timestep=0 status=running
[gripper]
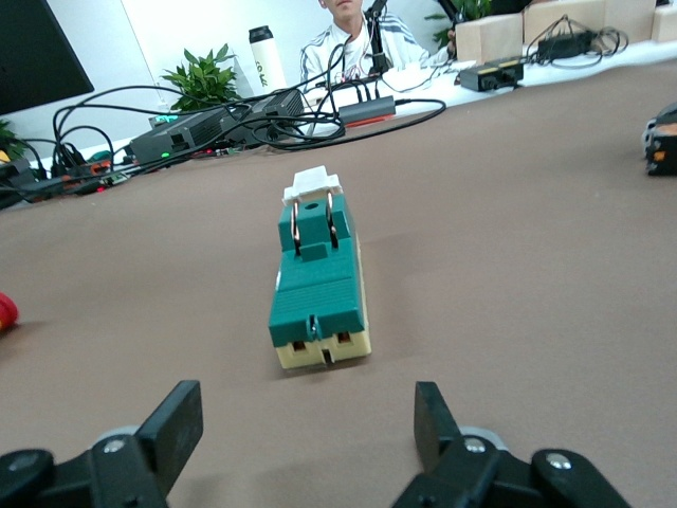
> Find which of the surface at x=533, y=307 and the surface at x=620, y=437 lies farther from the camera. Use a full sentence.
Of the surface at x=533, y=307 and the surface at x=620, y=437, the one farther from the camera is the surface at x=533, y=307.
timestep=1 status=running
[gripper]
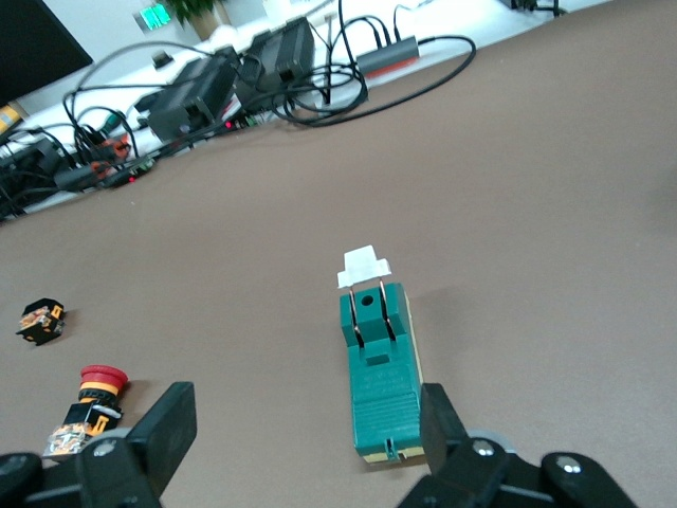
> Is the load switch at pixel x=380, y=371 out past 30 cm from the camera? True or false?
False.
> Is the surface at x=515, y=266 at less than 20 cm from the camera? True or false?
False.
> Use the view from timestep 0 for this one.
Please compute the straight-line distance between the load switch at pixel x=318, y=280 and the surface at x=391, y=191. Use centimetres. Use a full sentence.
The surface at x=391, y=191 lies at a distance from the load switch at pixel x=318, y=280 of about 19.1 cm.
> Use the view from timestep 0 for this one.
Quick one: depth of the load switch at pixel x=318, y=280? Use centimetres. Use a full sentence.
The load switch at pixel x=318, y=280 sits 20.8 cm from the camera.
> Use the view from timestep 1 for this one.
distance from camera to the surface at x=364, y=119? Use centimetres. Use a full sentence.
The distance between the lens and the surface at x=364, y=119 is 54.1 cm.
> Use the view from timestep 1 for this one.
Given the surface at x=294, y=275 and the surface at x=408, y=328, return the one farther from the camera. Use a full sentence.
From the camera's viewpoint, the farther of the surface at x=294, y=275 and the surface at x=408, y=328 is the surface at x=294, y=275.
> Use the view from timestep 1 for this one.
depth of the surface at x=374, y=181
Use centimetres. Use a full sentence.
Measured from the camera, the surface at x=374, y=181 is 44.5 cm away.
